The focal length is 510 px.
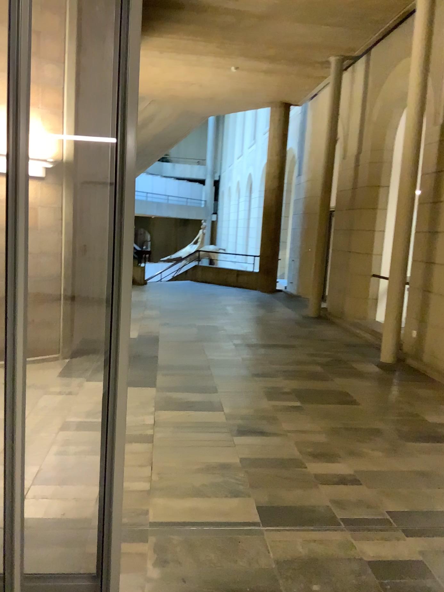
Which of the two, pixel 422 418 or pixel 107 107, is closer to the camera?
pixel 107 107

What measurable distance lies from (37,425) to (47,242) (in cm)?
58

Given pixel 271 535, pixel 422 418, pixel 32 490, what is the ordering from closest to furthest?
1. pixel 32 490
2. pixel 271 535
3. pixel 422 418

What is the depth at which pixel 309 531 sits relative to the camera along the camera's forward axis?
2719 mm

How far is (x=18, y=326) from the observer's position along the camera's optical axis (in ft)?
4.92

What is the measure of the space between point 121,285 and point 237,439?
243cm

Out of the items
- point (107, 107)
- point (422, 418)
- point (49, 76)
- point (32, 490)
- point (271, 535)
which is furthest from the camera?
point (422, 418)

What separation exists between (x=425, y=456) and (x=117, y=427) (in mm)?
2793

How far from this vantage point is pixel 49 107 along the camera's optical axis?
1.50m

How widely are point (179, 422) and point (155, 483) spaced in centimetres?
99

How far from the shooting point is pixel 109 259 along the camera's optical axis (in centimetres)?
176

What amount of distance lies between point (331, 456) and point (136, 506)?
58.5 inches

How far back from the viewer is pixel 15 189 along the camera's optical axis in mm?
1441

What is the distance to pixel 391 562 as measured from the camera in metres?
2.51

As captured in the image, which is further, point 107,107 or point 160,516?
point 160,516

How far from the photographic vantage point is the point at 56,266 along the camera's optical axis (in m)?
1.63

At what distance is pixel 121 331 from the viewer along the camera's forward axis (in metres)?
1.78

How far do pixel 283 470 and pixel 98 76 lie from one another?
8.66 ft

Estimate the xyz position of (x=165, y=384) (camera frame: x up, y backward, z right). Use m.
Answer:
(-0.86, -5.00, -0.55)

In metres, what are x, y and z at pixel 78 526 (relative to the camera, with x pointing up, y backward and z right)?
(-1.16, -2.58, -0.72)

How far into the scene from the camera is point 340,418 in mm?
4421

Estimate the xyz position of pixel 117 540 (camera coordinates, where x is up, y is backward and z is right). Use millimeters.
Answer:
(-906, -1903, -388)
